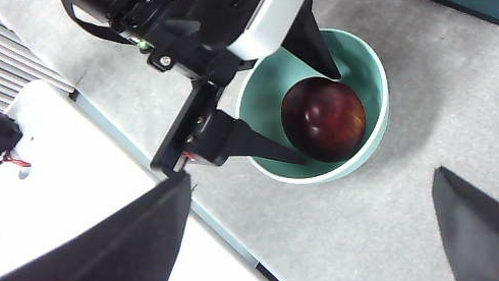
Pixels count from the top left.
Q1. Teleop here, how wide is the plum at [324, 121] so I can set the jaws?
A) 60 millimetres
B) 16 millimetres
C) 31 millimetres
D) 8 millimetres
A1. A

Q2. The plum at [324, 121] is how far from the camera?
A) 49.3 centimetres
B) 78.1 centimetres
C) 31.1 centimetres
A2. C

